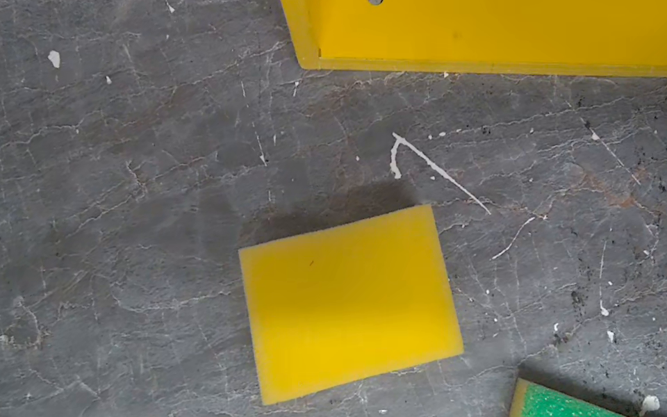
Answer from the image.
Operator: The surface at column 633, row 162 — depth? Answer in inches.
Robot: 10.0 inches
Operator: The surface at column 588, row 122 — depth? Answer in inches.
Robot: 10.3 inches
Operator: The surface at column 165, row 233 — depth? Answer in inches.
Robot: 10.6 inches
